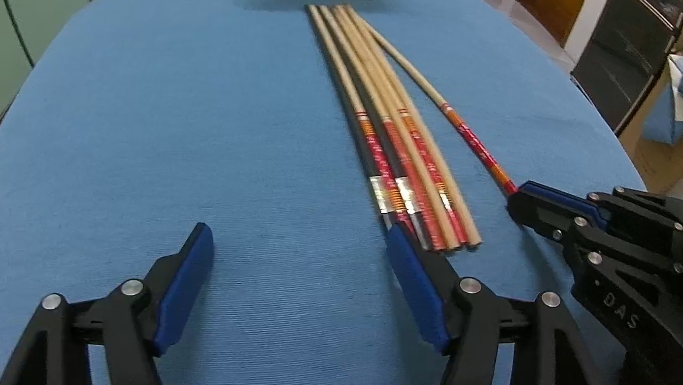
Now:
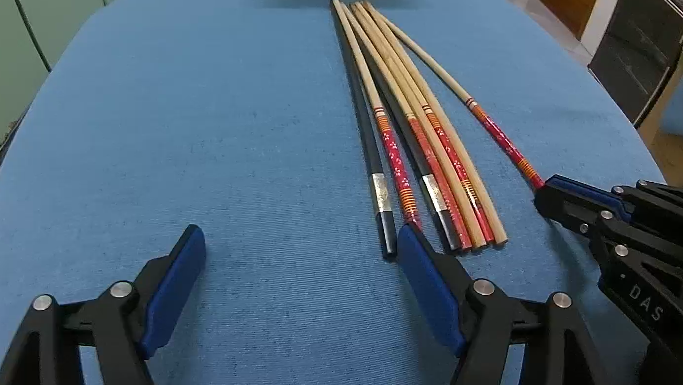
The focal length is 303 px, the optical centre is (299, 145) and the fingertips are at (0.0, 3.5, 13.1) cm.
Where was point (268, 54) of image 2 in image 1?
[250, 56]
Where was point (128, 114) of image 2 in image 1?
[111, 112]
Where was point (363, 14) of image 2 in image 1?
[344, 17]
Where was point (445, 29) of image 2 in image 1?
[426, 35]
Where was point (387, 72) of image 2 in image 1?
[364, 76]
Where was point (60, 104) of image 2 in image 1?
[45, 100]
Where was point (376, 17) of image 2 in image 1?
[357, 21]
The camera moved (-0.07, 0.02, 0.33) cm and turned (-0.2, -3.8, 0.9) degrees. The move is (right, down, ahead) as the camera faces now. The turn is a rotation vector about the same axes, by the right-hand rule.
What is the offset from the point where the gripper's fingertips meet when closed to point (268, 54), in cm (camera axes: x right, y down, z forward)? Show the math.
Same point in image 1: (250, 56)
Lens distortion: small
With the camera's turn undone = (250, 56) rotated by (0.2, 3.8, -0.9) degrees = (269, 56)
Parallax in y = 56 - 54 = 2 px, too small to triangulate
Estimated depth ~ 21.2 cm
Right of the camera ~ -2.2 cm
Down from the camera ~ -6.6 cm
From the fingertips = (right, down, depth) - fingertips = (-2.2, -6.6, 21.2) - (0.0, 3.5, 13.1) = (-2.2, -10.1, 8.1) cm
Between the fingers? no
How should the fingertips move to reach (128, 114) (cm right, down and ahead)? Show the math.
Same point in image 1: (111, 112)
Lens distortion: too large to triangulate
Estimated depth ~ 17.7 cm
Right of the camera ~ -11.3 cm
Down from the camera ~ -2.0 cm
From the fingertips = (right, down, depth) - fingertips = (-11.3, -2.0, 17.7) - (0.0, 3.5, 13.1) = (-11.3, -5.5, 4.6) cm
Between the fingers? no
